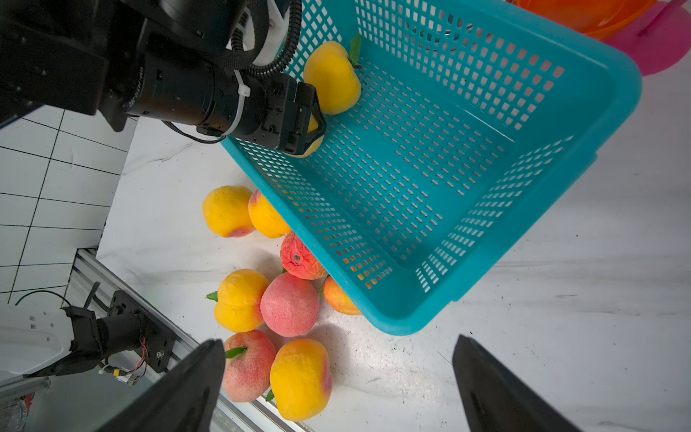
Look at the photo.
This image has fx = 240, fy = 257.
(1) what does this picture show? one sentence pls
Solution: A wrist camera looks down at a marbled white table where a black robot arm reaches into a teal basket with yellow fruit in it, while more yellow and red fruit lies beside it.
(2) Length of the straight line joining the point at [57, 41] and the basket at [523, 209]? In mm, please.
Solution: 291 millimetres
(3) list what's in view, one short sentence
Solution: There's a teal plastic basket, several peach-like fruits, black robot arms, dark gripper fingers, and orange and pink plastic items on a white marbled surface.
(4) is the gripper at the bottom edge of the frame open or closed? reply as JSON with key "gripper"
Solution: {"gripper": "open"}
